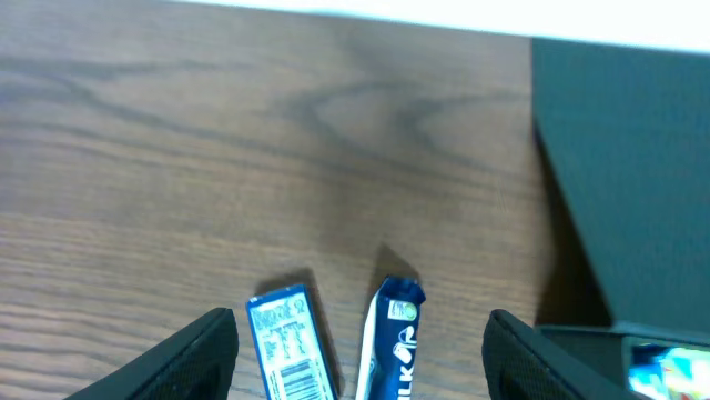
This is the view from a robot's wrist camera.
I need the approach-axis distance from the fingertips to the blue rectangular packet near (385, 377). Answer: 72 mm
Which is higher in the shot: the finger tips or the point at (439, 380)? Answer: The finger tips
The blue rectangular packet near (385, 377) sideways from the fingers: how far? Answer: Right 17 mm
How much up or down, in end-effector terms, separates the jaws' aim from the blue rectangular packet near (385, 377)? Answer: Down 113 mm
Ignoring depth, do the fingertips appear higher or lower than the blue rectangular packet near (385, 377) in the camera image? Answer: Higher
